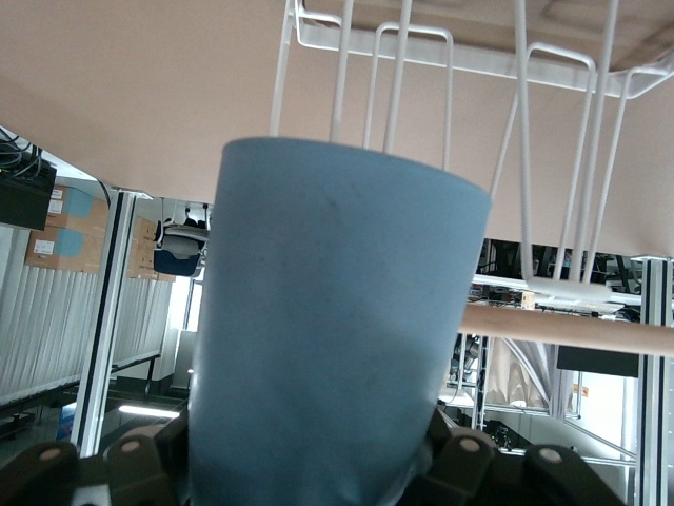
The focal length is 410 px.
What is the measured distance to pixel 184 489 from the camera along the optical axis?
120 millimetres

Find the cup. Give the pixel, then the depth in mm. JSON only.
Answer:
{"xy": [337, 327], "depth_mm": 96}

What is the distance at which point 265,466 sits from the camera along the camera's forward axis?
10.2cm

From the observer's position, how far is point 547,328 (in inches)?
7.01

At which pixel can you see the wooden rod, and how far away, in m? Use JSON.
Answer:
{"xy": [568, 325], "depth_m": 0.178}

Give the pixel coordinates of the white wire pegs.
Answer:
[394, 83]

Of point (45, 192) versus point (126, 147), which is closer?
point (126, 147)

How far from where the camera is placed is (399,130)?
39.9 centimetres

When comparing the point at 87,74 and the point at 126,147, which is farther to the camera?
the point at 126,147

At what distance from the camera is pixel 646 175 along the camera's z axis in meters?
0.437

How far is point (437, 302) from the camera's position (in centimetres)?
10.4

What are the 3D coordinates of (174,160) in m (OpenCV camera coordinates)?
(-0.241, -0.140, 0.589)

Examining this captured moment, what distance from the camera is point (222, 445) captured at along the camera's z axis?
0.106m

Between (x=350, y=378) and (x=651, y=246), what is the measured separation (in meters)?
0.895

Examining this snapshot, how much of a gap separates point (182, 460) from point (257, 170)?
0.096 meters

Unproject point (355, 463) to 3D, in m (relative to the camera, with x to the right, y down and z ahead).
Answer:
(0.004, 0.053, 0.104)

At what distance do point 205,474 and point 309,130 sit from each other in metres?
0.368

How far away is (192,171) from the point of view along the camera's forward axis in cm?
63.5

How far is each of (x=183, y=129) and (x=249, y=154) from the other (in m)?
0.416

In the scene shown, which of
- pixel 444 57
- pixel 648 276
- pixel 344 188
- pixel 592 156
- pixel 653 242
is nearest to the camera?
pixel 344 188
